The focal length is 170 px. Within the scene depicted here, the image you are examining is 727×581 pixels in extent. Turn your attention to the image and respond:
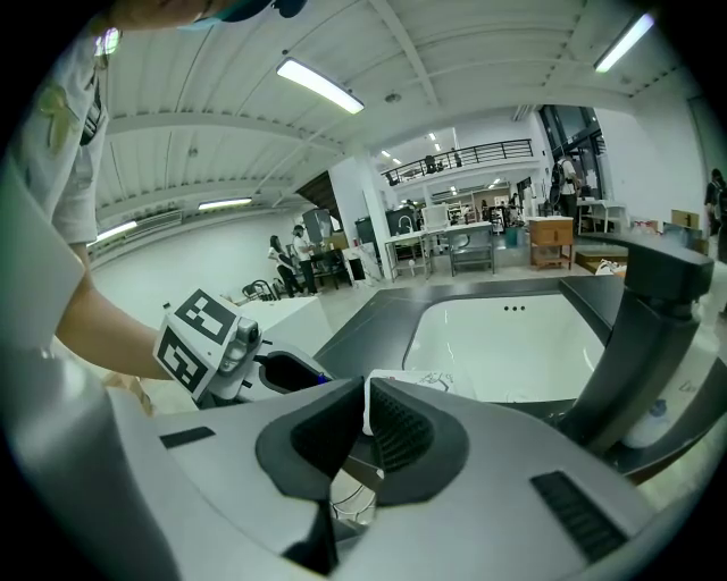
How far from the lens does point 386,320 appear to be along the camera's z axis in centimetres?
41.8

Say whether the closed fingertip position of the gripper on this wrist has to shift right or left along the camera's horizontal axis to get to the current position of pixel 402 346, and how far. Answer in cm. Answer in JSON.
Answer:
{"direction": "right", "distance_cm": 7.5}

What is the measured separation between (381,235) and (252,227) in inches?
130.59

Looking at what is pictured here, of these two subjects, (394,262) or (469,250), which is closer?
(469,250)

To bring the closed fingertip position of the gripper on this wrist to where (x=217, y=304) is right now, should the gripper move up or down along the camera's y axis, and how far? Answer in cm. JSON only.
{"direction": "up", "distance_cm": 4.0}

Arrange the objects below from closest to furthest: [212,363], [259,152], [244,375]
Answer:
[212,363], [244,375], [259,152]

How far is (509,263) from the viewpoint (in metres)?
2.423

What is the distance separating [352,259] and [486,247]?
2.363 m

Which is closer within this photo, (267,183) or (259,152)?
(259,152)

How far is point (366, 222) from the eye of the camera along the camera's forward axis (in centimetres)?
335.7

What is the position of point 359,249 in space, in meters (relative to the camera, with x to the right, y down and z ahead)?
(-0.134, -0.812, 3.141)

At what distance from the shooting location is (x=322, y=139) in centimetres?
234.9

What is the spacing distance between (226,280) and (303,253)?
212.2 centimetres

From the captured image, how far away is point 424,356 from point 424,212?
3.118 metres

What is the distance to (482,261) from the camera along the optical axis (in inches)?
96.06

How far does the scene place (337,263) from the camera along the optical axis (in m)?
3.843

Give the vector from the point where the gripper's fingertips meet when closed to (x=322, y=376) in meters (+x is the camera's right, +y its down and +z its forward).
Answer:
(-0.051, 0.056, 0.100)

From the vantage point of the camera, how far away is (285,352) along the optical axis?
0.648ft

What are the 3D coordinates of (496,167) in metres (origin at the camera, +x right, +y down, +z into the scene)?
(3.583, -3.456, 3.423)

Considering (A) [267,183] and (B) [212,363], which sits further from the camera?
(A) [267,183]

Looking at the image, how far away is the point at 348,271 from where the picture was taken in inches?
138.52

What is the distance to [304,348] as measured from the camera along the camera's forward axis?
141.2 centimetres

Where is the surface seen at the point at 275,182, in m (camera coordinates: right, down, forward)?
(-2.061, -2.501, 3.226)

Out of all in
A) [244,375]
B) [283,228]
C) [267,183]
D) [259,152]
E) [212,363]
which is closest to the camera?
[212,363]

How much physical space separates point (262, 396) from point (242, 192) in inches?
171.01

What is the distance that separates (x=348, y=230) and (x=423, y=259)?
1705 millimetres

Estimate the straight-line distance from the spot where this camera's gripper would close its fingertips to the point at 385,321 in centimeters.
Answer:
31.1
